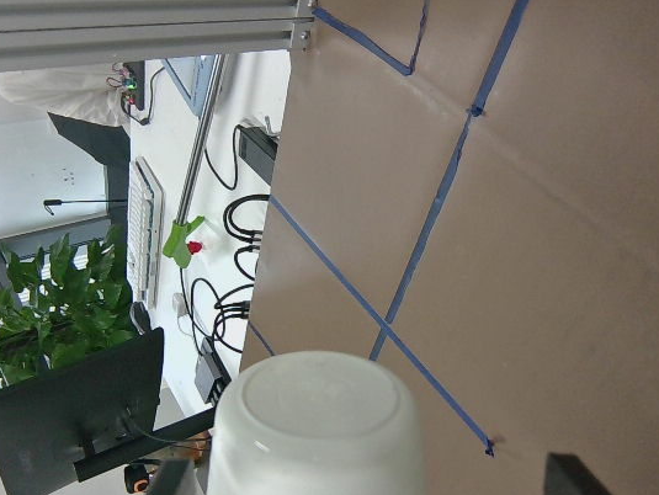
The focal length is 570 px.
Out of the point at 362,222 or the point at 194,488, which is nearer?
the point at 194,488

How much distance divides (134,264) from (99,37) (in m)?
1.108

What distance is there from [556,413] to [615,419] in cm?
4.9

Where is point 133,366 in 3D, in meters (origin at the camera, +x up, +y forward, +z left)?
(-0.220, 1.053, 0.363)

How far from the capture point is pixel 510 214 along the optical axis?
43.5cm

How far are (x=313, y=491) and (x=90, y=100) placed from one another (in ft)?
5.262

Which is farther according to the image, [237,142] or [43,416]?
[43,416]

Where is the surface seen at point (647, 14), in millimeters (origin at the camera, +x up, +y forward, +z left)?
(132, 327, -179)

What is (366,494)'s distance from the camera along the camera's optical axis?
0.173 meters

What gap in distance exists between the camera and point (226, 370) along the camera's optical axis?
1.192 metres

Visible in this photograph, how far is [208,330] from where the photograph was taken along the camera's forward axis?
124.1cm

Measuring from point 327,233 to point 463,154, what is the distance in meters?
0.221

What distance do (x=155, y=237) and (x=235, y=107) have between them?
0.556m

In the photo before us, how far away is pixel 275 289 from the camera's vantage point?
78.0 centimetres

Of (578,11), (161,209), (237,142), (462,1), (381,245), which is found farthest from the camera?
(161,209)

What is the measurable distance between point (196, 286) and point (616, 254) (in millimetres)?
974

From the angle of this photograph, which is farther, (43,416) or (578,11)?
(43,416)

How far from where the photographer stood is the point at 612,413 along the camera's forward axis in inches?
16.05

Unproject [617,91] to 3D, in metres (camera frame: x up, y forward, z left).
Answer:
(0.094, 0.351, -0.175)

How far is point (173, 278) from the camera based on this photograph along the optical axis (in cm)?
134.5

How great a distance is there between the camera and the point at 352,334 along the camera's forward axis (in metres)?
0.652

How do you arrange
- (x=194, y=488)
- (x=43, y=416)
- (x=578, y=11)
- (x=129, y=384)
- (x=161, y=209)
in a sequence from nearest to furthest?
1. (x=194, y=488)
2. (x=578, y=11)
3. (x=43, y=416)
4. (x=129, y=384)
5. (x=161, y=209)

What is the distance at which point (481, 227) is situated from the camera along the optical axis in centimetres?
46.2
